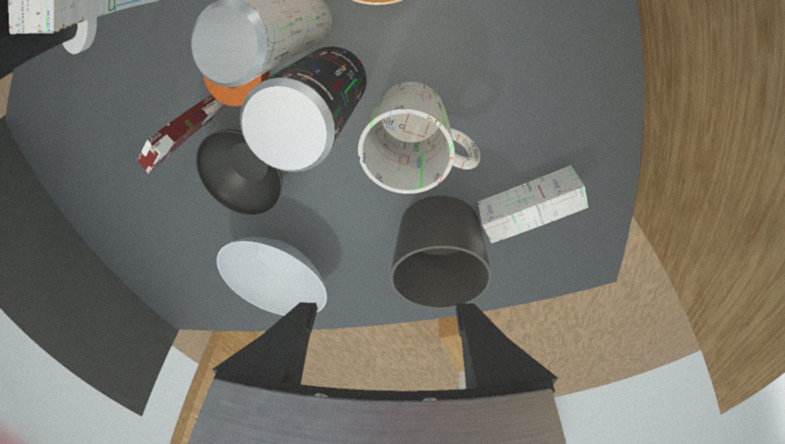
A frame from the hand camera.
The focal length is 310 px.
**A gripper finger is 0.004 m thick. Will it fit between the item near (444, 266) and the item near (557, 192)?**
yes

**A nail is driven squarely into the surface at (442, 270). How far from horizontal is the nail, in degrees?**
3°

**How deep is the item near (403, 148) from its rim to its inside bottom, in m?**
0.080 m

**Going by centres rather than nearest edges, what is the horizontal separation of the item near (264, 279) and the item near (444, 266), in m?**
0.246 m

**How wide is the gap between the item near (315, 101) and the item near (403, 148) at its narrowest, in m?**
0.014 m

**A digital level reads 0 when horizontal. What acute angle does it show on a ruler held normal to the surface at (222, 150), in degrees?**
56°

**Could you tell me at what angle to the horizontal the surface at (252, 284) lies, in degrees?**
48°

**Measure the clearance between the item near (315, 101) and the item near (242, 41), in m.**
0.004 m

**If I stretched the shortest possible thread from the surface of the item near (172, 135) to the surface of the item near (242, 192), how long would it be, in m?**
0.012 m

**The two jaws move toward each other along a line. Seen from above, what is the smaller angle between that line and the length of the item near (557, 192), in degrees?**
29°

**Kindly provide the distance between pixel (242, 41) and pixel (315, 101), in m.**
0.055 m

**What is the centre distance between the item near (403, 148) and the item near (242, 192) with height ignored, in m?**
0.200 m

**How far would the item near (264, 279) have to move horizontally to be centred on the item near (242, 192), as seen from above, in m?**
0.171 m

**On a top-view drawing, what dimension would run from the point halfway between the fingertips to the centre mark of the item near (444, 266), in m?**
0.143 m

